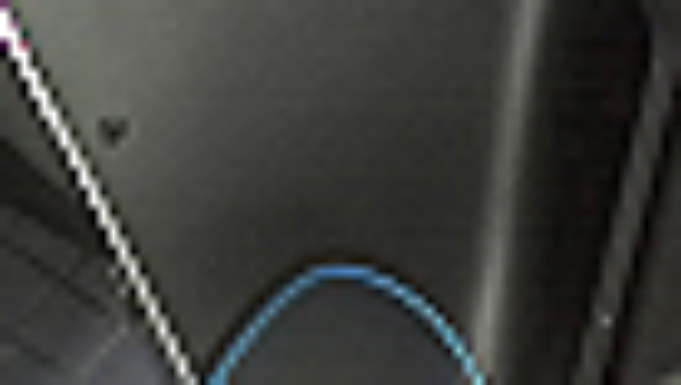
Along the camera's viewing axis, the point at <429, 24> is 32.3 cm out.
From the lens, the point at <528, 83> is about 33.0 cm away.
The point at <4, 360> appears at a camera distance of 62.0 cm.
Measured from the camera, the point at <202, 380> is 31.0 cm away.
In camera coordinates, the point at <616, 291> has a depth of 31.4 cm.
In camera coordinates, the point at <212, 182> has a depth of 30.7 cm.
